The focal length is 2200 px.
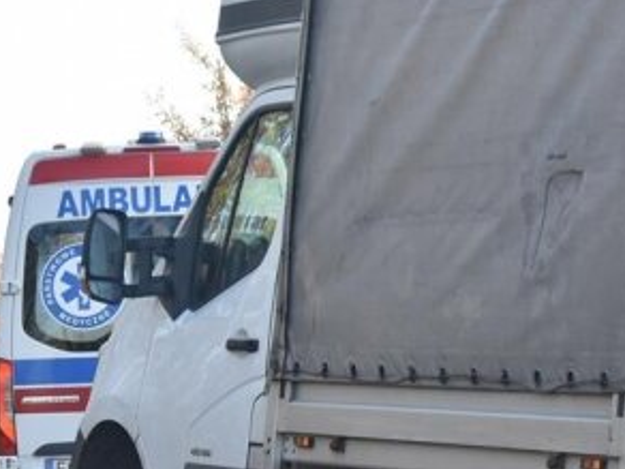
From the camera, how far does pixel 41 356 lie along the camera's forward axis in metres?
15.9

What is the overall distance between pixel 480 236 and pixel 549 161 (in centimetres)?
49

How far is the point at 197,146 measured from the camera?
16163 mm

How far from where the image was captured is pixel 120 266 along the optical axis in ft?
33.9

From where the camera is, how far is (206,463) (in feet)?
32.3

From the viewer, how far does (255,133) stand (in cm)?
996

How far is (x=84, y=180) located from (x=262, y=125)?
20.3ft

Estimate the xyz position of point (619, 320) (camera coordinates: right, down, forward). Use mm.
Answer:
(1031, 287, 7344)

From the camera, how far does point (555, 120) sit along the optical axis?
7.70 m

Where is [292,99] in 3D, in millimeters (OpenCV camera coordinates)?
(-87, -582, 9518)

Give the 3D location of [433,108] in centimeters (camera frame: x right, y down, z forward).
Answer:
(46, -48, 832)

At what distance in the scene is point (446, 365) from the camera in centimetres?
821

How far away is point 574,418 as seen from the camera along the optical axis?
24.7ft

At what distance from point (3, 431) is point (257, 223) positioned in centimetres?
642

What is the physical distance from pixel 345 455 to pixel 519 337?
125cm

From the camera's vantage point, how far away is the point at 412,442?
834cm
